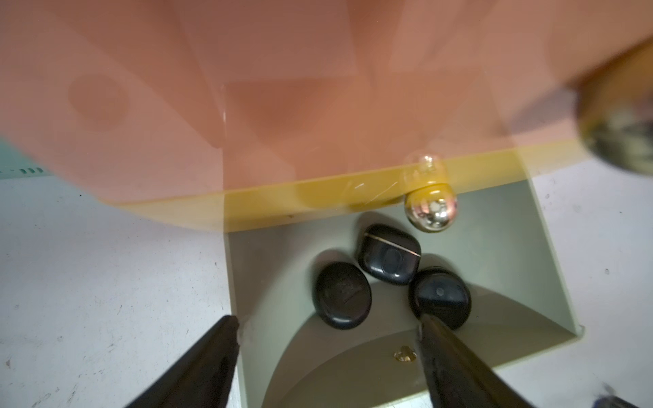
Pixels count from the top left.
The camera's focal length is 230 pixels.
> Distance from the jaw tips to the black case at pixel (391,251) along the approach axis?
Roughly 0.098 m
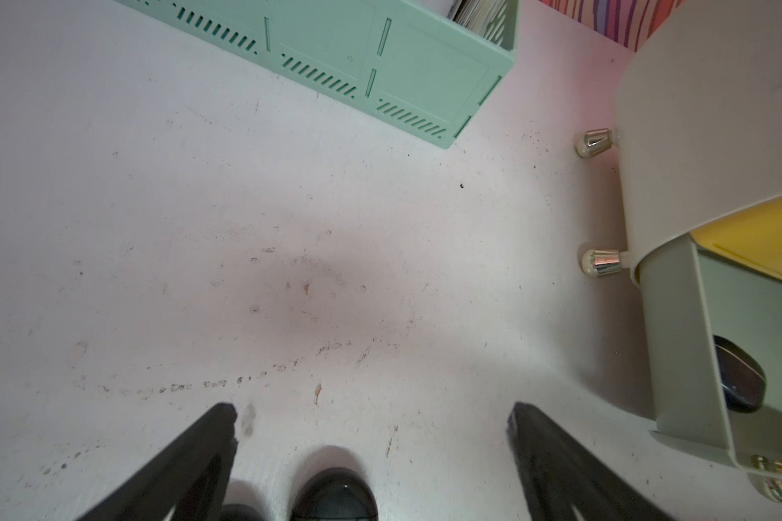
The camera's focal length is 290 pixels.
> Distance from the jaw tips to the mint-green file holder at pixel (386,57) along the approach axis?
Roughly 0.175 m
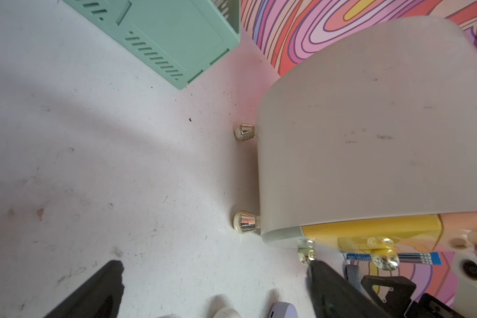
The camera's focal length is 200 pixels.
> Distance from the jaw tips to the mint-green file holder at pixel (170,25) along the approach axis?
Roughly 0.138 m
